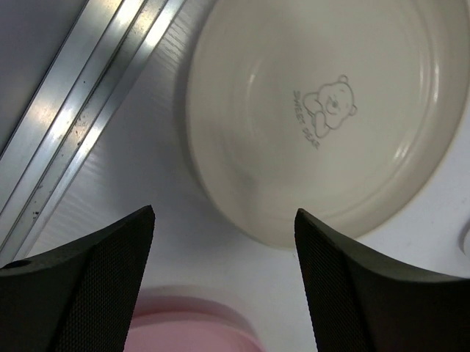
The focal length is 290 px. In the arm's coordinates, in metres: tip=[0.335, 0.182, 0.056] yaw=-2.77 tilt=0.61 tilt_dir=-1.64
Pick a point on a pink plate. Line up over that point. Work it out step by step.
Pink plate: at (162, 331)
Where the gripper would land: (210, 189)
Error right in the image ≈ -0.038 m
Error up in the image ≈ -0.122 m
Image right, in the arm's axes = (cos(yaw), sin(yaw)) = (cos(-2.77), sin(-2.77)) = (-0.932, -0.363)
Image up, in the arm's axes = (-sin(yaw), cos(yaw)) = (0.363, -0.932)
Move = error right * image right + error up * image up = -0.038 * (-0.932, -0.363) + (-0.122) * (0.363, -0.932) = (-0.009, 0.127) m
Target = tip + move = (0.335, 0.182) + (-0.009, 0.127) = (0.326, 0.309) m
Length of the move = sqrt((-0.009)^2 + 0.127^2) = 0.127 m
Lined up before moving (within 0.02 m)? 0.127 >= 0.02, so no
